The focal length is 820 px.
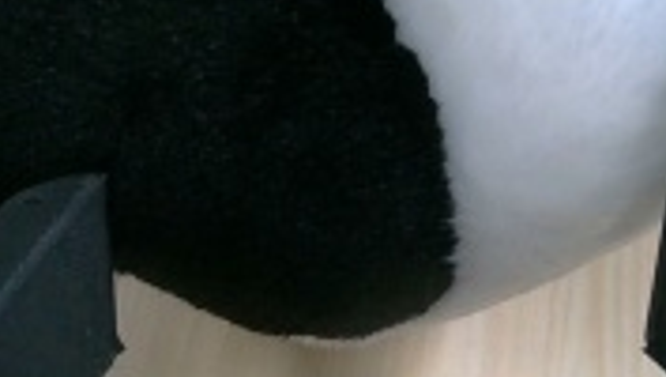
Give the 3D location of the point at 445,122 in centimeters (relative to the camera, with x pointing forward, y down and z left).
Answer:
(11.9, -1.0, -1.6)

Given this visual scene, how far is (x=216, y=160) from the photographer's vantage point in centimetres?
11.7

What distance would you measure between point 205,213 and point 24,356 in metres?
0.047

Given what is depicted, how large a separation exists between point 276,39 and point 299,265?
33 millimetres

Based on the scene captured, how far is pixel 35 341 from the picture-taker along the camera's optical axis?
0.251ft

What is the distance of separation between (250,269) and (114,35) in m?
0.039

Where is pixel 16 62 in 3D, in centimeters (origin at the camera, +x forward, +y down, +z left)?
(9.6, -1.5, 3.8)

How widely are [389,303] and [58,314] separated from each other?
0.059m

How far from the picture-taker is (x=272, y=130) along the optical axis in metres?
0.117

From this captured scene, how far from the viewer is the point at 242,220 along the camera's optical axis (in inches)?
4.67

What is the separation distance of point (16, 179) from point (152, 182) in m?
0.017

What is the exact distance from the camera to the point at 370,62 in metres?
0.116

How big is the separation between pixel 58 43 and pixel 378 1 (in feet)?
0.145

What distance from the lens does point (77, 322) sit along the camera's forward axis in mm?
86

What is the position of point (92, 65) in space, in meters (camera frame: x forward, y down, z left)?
(0.102, -0.015, 0.030)

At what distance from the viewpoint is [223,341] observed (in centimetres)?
25.6

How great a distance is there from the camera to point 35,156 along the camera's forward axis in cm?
9.7

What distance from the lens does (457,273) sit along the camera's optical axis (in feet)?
0.433
